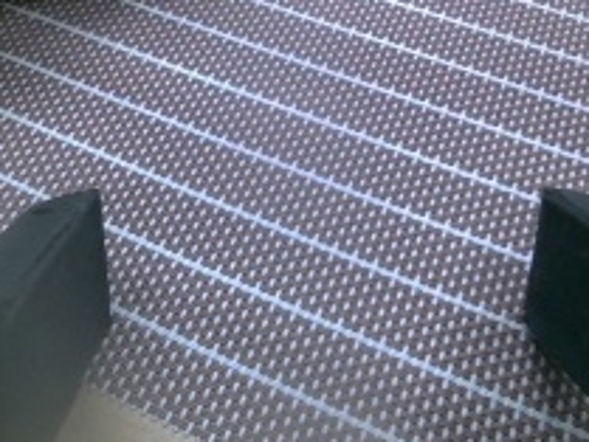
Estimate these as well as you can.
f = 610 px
Tell me the distance from the viewpoint to the point at column 584, row 74.

Approximately 0.132 m.

the point at column 18, row 271 or the point at column 435, row 125 nearer to camera

The point at column 18, row 271.

Depth to the point at column 57, row 260, please.

Approximately 0.067 m.

Estimate depth: the point at column 40, row 181.

Approximately 0.116 m.

Tell me how far into the scene the point at column 511, row 147 sits, measured from the camera.

Approximately 0.123 m.

Could you estimate how far the point at column 4, row 175 is from the camera?

Approximately 0.117 m.

